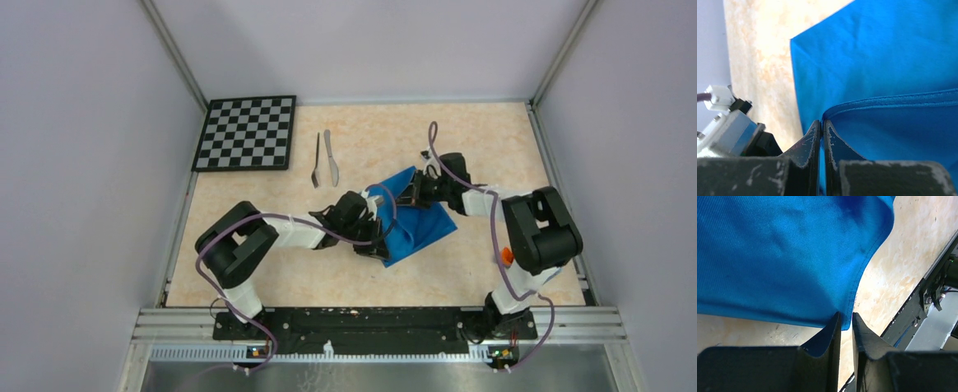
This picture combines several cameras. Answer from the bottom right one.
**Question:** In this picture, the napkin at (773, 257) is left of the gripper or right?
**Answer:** left

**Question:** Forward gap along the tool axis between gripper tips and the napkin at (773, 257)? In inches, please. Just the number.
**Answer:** 0.2

